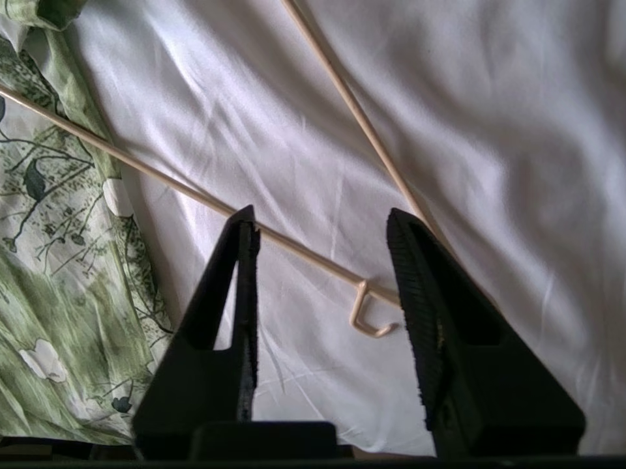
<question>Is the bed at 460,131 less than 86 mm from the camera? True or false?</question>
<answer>false</answer>
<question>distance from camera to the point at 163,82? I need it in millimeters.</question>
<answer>around 188 mm</answer>
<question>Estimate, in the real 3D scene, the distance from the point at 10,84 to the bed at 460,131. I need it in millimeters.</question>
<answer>around 214 mm</answer>
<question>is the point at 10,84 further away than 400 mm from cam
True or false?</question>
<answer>false</answer>
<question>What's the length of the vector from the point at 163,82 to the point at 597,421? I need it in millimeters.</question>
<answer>around 306 mm</answer>
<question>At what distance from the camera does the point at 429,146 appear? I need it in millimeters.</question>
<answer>around 184 mm</answer>
